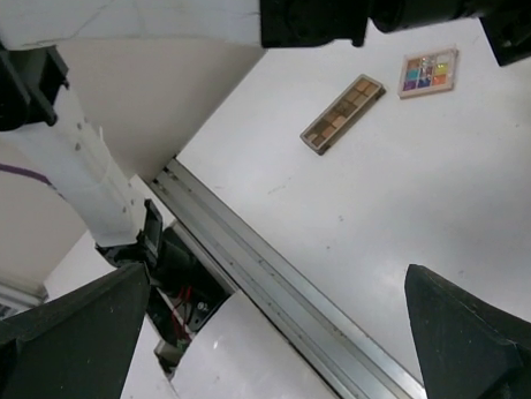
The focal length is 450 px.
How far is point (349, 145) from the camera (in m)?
0.611
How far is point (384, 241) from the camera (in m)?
0.513
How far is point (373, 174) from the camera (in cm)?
56.5
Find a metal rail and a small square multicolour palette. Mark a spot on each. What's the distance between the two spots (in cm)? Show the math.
Metal rail: pixel (294, 300), depth: about 54.3 cm
Small square multicolour palette: pixel (429, 72), depth: about 59.6 cm
Offset in the image plane: about 34.2 cm
Depth offset = 59.6 - 54.3 = 5.3 cm
Straight-line distance = sqrt(offset in the image plane^2 + depth offset^2) = sqrt(34.2^2 + 5.3^2) = 34.6 cm
